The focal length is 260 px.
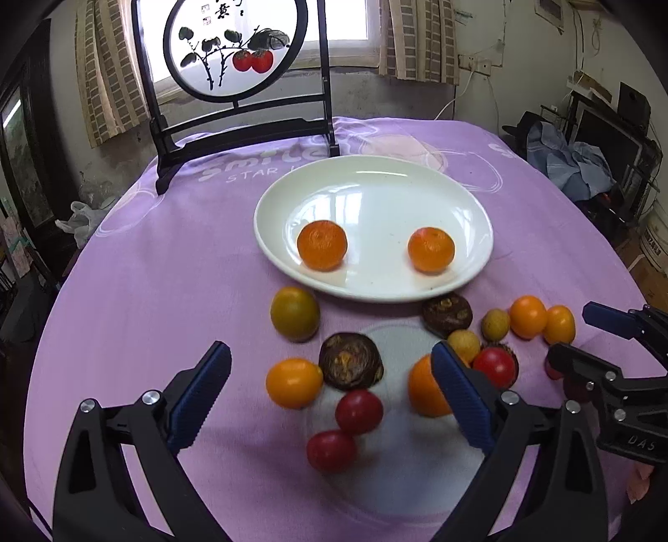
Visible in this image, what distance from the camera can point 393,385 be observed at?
0.559 ft

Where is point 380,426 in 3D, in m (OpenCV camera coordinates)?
(0.034, 0.104, 0.151)

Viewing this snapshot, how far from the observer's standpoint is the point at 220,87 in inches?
13.84

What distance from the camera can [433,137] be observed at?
455 millimetres

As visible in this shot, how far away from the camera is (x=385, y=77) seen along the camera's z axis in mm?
829

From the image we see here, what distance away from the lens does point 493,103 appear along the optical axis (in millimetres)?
871

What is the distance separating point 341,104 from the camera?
92.6cm

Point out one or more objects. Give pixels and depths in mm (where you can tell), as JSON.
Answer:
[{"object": "greenish citrus", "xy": [295, 314], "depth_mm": 182}, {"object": "white plate", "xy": [376, 184], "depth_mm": 332}, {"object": "round painted screen", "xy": [234, 46]}]

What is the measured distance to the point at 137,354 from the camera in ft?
0.612

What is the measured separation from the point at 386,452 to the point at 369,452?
0.011 m

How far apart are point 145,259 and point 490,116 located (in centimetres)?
146.7

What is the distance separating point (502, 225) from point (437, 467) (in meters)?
0.292

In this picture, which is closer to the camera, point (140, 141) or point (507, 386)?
point (507, 386)

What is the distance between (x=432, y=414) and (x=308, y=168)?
315mm

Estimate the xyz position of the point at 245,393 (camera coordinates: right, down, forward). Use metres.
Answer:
(-0.063, 0.089, 0.170)

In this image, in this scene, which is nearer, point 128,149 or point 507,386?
point 507,386

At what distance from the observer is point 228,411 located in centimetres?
16.0

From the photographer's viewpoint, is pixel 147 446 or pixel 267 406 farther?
pixel 267 406
